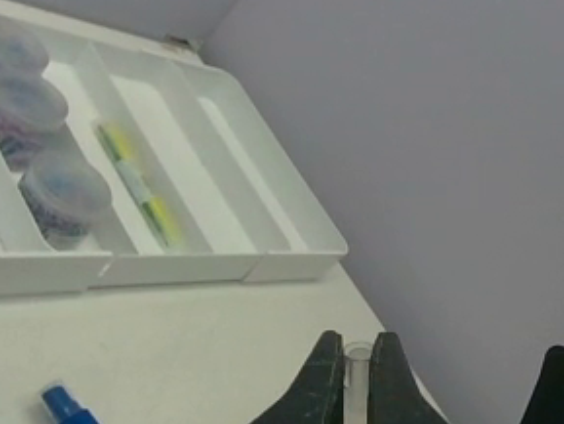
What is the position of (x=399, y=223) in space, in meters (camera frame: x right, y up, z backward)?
(0.135, -0.014, -0.866)

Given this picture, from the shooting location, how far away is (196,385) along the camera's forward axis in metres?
0.577

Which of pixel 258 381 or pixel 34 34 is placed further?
pixel 34 34

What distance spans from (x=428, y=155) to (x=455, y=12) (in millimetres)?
158

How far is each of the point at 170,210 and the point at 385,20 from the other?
0.367m

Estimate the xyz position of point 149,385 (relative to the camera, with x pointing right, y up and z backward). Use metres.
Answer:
(-0.092, -0.123, -0.550)

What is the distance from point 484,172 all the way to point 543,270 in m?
0.123

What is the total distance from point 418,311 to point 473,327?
69 mm

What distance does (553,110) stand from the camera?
2.494 ft

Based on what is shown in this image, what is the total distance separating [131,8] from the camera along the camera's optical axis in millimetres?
941

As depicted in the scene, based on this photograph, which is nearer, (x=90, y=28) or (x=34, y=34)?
(x=34, y=34)

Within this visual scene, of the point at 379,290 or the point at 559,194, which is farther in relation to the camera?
the point at 379,290

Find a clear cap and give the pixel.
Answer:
(352, 362)

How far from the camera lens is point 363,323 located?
792mm

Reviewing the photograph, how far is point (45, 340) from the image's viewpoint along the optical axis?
0.524 metres

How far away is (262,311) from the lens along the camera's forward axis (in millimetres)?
697

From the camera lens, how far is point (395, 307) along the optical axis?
0.866 m

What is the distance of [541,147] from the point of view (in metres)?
0.767
